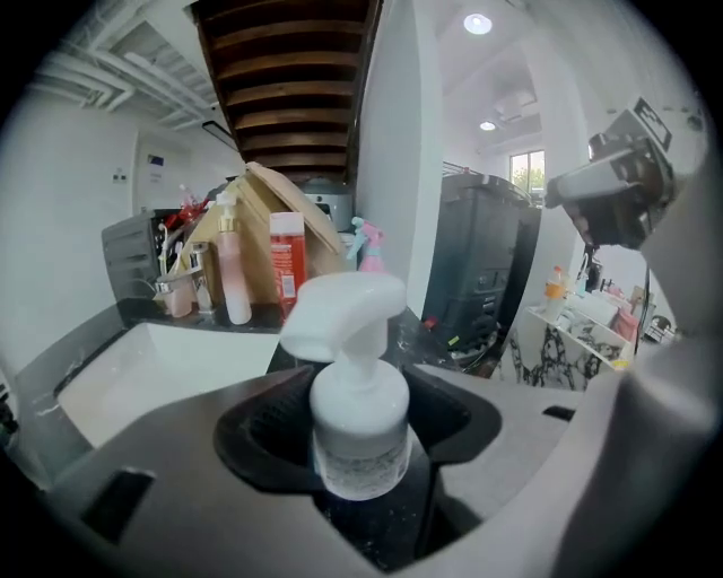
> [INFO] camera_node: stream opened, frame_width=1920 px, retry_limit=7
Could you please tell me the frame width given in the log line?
1920 px
> Depth of the spot at (504, 361) from the viewer in cm? Digits only.
59.7
> Which of the pink spray bottle @ (372, 248) or the spot at (323, 158) is the shorter distance from the camera?
pink spray bottle @ (372, 248)
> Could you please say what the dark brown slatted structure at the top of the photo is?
It is the underside of a wooden staircase.
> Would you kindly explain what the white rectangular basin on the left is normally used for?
It is normally used for washing hands or other things with water.
> What's the depth of the white pump bottle @ (359, 425) in this frame in cm? Digits only.
6.4
> In this picture, how far from the camera is the red bottle @ (287, 262) in cm? Digits only.
26.9
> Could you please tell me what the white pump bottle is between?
The gripper's two black jaws.
